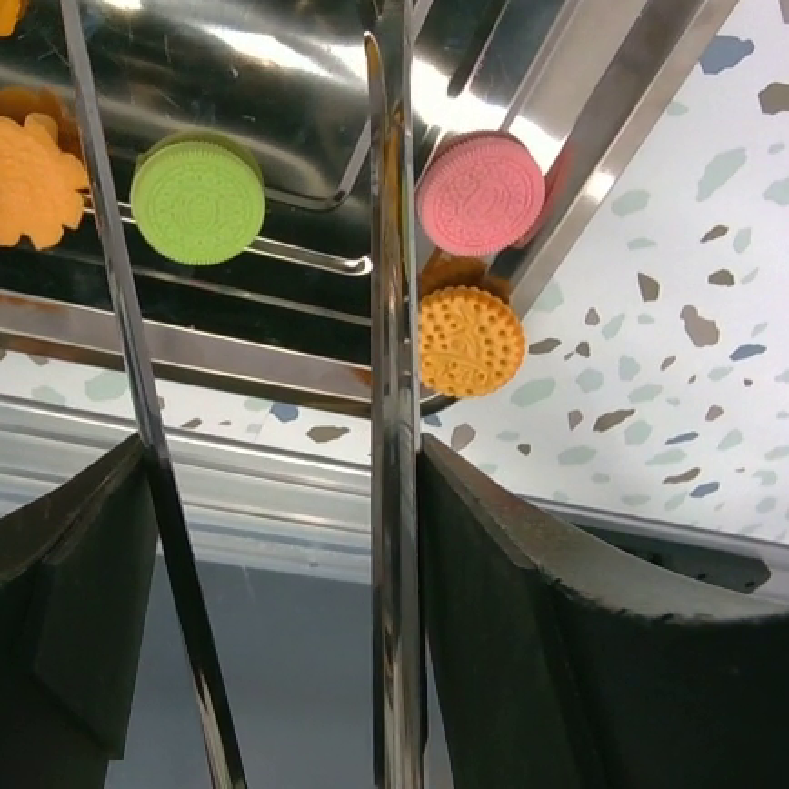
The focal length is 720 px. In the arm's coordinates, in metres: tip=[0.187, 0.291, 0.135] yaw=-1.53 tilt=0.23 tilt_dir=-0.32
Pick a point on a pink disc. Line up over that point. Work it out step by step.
Pink disc: pixel (484, 189)
Going straight down, the gripper lands at: (259, 203)
Gap right in the image ≈ 0.078 m
Gap up in the image ≈ 0.002 m
Image right, in the arm's axes = (cos(yaw), sin(yaw)) = (cos(-1.53), sin(-1.53)) = (0.041, -0.999)
Image up, in the arm's axes = (-sin(yaw), cos(yaw)) = (0.999, 0.041)
Move = gap right * image right + gap up * image up = 0.078 * (0.041, -0.999) + 0.002 * (0.999, 0.041) = (0.005, -0.078) m
New position = tip + move = (0.187, 0.291) + (0.005, -0.078) = (0.192, 0.213) m
Length of the move = sqrt(0.005^2 + (-0.078)^2) = 0.078 m
Lined up before the move (within 0.02 m)? 0.078 >= 0.02, so no
